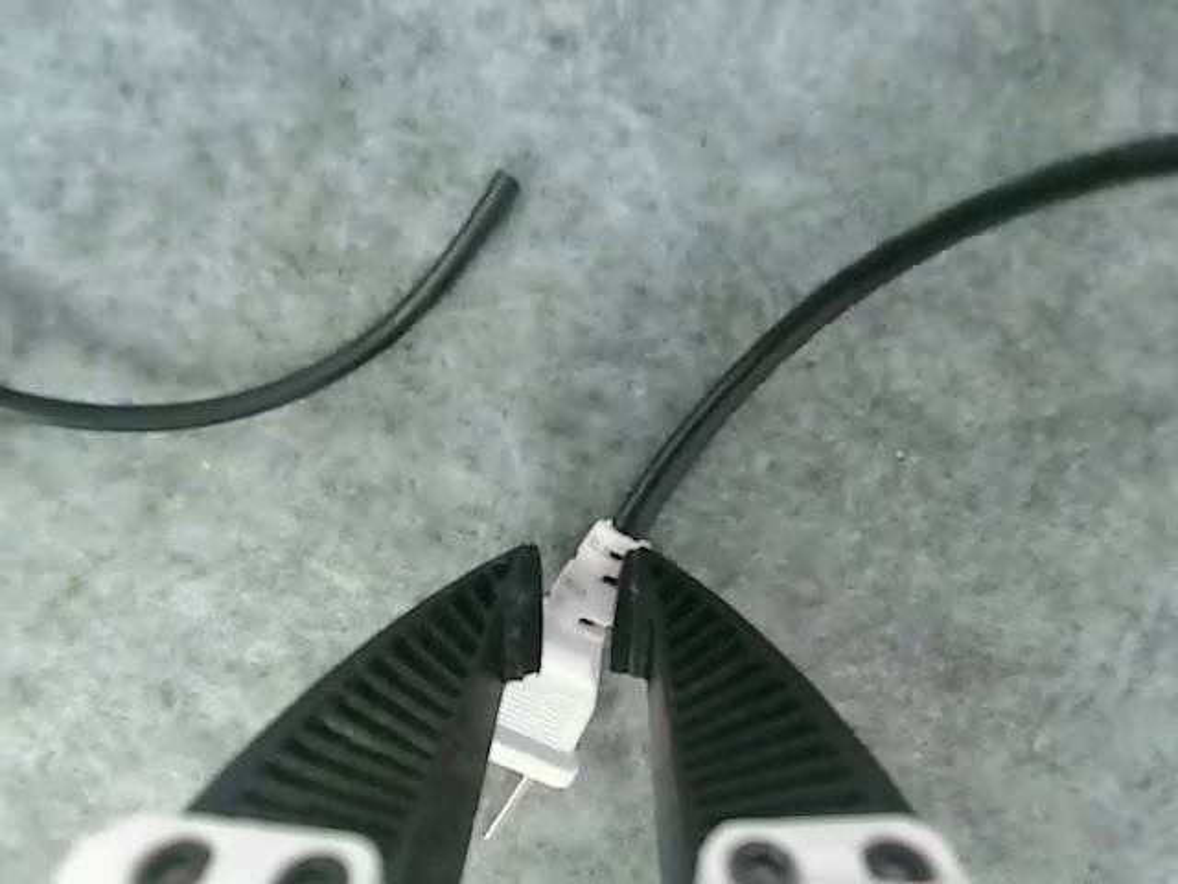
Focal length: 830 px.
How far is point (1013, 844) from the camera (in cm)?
14.6
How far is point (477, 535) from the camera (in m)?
0.126
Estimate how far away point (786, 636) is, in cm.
13.2
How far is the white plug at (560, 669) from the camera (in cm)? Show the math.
Physical size ≈ 4.2 cm
Opposite edges: (526, 778), (606, 522)
Apparent size = sqrt((606 - 526)^2 + (778 - 522)^2) = 268 px
Depth = focal length * physical size / apparent size = 830 * 4.2 / 268 = 13.0 cm
